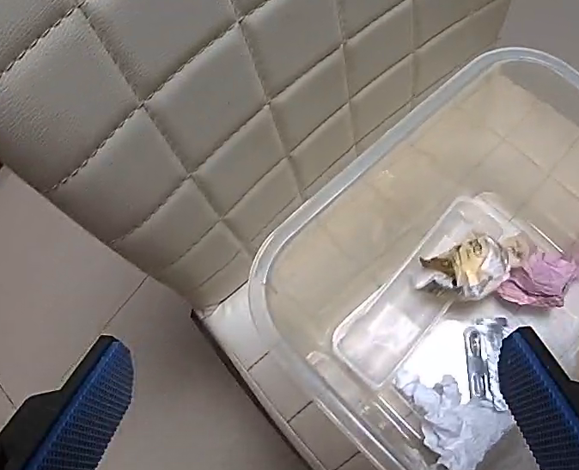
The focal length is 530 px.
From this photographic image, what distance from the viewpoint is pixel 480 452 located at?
1.248 feet

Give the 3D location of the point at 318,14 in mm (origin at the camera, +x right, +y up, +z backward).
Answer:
(16, 126, -282)

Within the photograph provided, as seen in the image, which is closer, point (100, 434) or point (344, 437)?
point (100, 434)

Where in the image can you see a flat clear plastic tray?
[385,341]

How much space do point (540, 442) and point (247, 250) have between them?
0.343 m

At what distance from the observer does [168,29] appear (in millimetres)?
221

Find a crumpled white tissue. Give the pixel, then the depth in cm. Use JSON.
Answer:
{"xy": [457, 425], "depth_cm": 38.6}

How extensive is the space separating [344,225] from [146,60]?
0.582ft

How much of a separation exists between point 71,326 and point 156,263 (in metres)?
0.760

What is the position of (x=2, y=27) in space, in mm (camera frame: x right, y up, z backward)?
(-106, 73, -161)

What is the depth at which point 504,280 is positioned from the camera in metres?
0.398

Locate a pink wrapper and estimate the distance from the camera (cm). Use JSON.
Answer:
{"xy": [543, 281], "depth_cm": 39.8}

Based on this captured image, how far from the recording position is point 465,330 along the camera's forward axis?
16.11 inches

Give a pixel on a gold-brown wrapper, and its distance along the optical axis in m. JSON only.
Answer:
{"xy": [466, 267], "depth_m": 0.398}

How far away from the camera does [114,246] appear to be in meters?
0.294

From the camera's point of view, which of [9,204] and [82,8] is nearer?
[82,8]

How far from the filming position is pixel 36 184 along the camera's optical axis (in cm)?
22.4

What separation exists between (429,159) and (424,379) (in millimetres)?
175

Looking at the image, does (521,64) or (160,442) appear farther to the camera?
(160,442)

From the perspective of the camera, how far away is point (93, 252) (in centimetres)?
103.9

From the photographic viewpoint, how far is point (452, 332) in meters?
0.411
